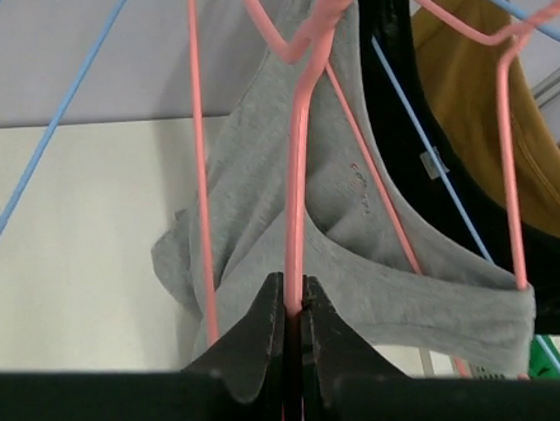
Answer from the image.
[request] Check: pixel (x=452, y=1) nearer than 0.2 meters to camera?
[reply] No.
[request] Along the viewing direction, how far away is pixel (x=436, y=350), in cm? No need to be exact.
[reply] 28 centimeters.
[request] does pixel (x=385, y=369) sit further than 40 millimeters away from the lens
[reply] Yes.
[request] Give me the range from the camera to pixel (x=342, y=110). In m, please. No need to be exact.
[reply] 0.33 meters.
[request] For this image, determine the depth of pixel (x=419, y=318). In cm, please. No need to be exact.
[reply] 28 centimeters.
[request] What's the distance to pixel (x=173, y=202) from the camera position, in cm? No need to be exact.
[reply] 58 centimeters.
